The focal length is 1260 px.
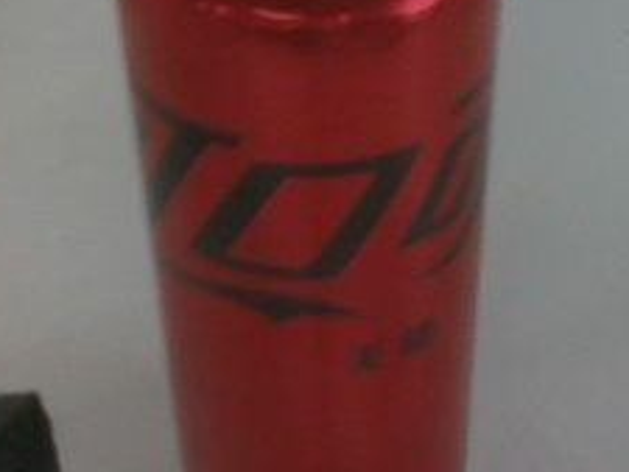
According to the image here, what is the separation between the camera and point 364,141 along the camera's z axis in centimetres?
17.3

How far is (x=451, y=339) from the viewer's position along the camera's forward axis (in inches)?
8.70

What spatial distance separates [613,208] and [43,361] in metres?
0.16

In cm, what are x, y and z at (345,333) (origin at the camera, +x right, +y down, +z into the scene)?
(0.5, 1.5, 20.0)

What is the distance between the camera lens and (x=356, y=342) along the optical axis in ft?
0.66

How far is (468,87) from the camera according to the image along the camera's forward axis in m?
0.19

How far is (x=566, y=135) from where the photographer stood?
376mm

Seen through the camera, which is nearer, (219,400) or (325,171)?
(325,171)

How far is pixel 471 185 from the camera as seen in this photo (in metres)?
0.20

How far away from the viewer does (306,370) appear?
20.5 cm

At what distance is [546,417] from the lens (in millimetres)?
292

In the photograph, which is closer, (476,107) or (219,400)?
(476,107)

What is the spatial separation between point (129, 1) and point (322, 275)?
49 mm

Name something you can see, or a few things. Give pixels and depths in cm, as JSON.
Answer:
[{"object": "can", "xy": [306, 208], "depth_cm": 18.1}]

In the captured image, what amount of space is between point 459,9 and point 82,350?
6.66 inches

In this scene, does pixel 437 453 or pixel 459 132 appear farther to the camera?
pixel 437 453

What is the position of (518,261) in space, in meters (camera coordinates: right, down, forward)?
(0.054, 0.007, 0.334)

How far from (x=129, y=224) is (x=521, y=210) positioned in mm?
108
